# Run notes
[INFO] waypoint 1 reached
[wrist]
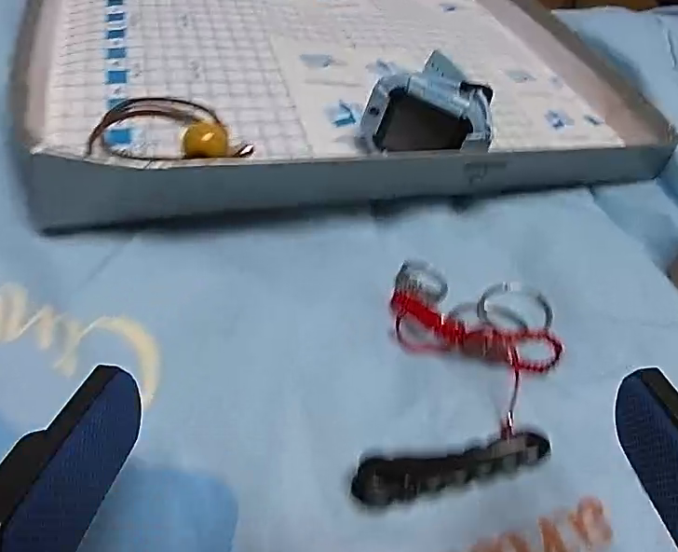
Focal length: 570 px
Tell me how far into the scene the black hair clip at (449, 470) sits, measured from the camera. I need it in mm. about 149 millimeters
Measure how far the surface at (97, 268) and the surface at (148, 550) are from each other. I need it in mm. about 99 millimeters
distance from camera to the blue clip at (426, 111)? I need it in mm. about 231 millimeters
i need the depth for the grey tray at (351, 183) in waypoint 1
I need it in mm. about 212 millimeters
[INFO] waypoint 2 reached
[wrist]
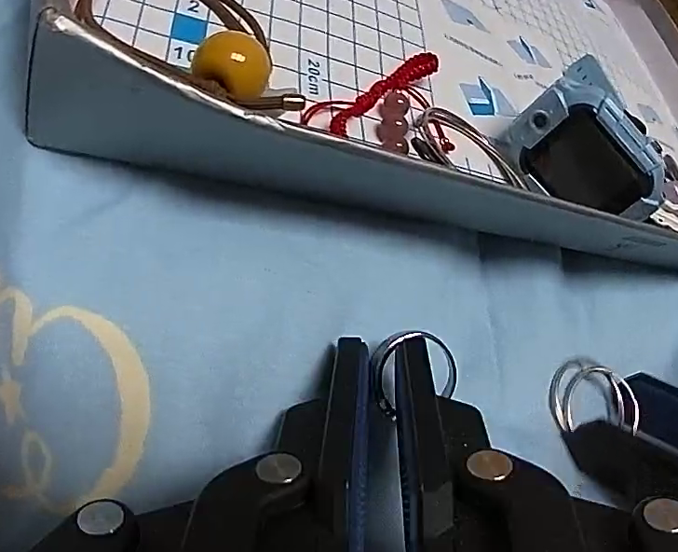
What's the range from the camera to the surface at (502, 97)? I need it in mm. about 199 millimeters
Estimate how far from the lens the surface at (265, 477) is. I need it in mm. about 75 millimeters
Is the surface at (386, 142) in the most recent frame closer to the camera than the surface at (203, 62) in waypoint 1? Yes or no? yes
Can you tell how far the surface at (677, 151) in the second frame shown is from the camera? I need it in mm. about 283 millimeters
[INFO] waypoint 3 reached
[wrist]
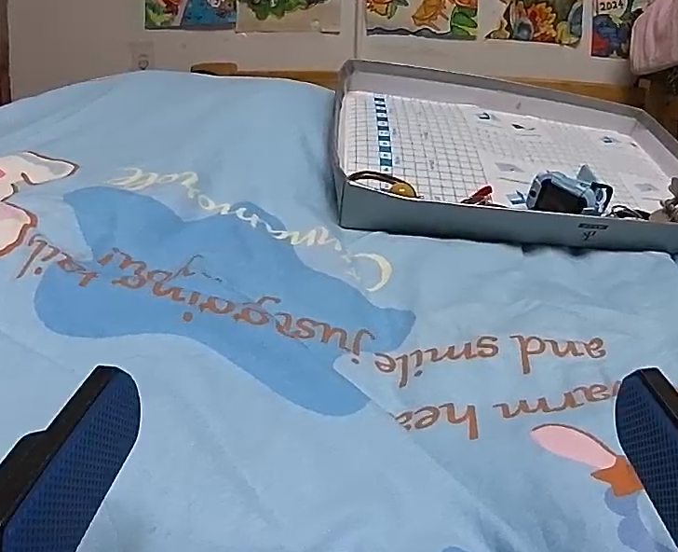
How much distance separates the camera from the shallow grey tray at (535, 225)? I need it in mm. about 384 millimeters
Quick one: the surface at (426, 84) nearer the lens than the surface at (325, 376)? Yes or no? no
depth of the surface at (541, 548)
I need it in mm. about 154 millimeters
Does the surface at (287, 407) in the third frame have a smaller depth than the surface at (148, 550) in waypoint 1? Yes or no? no
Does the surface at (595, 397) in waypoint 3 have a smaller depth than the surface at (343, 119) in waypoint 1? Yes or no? yes
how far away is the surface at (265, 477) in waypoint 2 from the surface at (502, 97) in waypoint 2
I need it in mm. about 171 millimeters
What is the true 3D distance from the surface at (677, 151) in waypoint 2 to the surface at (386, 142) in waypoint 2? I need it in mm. about 223 millimeters
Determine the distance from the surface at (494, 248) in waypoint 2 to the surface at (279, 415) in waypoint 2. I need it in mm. about 87 millimeters
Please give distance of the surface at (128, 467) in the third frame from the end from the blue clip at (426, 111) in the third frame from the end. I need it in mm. about 177 millimeters
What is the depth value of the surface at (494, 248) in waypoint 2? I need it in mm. about 161 millimeters
